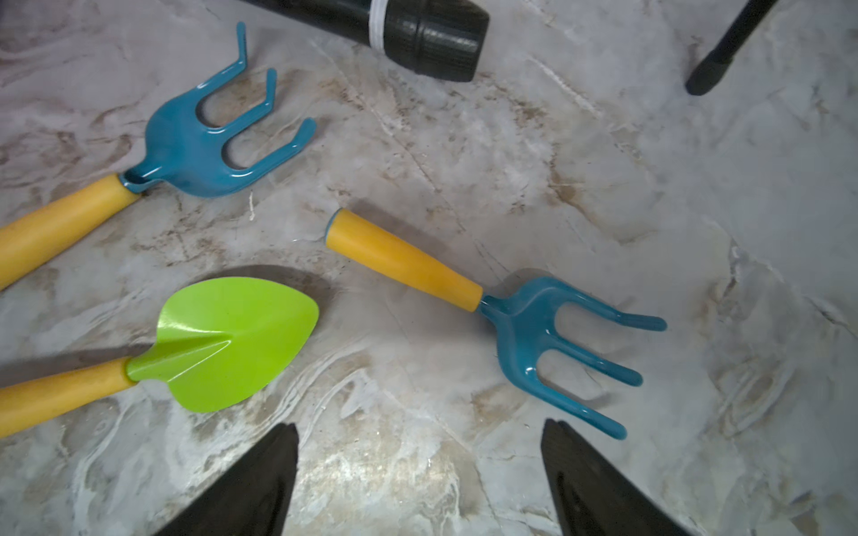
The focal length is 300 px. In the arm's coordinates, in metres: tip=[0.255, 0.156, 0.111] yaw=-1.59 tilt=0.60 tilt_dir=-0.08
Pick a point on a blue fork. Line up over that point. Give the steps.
Blue fork: pixel (523, 315)
Going straight down, the gripper lands at: (418, 372)
Error right in the picture ≈ 0.067 m
Error up in the picture ≈ 0.035 m
Picture right, in the arm's axes = (cos(yaw), sin(yaw)) = (cos(-1.59), sin(-1.59)) = (-0.019, -1.000)
Picture up, in the arm's axes = (-sin(yaw), cos(yaw)) = (1.000, -0.019)
Move = error right * picture right + error up * picture up = 0.067 * (-0.019, -1.000) + 0.035 * (1.000, -0.019) = (0.034, -0.068) m
New position = tip + move = (0.255, 0.156) + (0.034, -0.068) = (0.289, 0.088) m
Distance to move = sqrt(0.034^2 + (-0.068)^2) = 0.076 m
Lined up before moving (within 0.02 m)? 0.076 >= 0.02, so no
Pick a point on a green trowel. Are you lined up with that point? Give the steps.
Green trowel: pixel (237, 326)
Going straight down, the gripper lands at: (418, 372)
Error right in the picture ≈ -0.113 m
Error up in the picture ≈ 0.027 m
Picture right, in the arm's axes = (cos(yaw), sin(yaw)) = (cos(-1.59), sin(-1.59)) = (-0.019, -1.000)
Picture up, in the arm's axes = (-sin(yaw), cos(yaw)) = (1.000, -0.019)
Move = error right * picture right + error up * picture up = -0.113 * (-0.019, -1.000) + 0.027 * (1.000, -0.019) = (0.029, 0.112) m
New position = tip + move = (0.255, 0.156) + (0.029, 0.112) = (0.284, 0.268) m
Distance to move = sqrt(0.029^2 + 0.112^2) = 0.116 m
Lined up (within 0.02 m)? 0.116 >= 0.02, so no
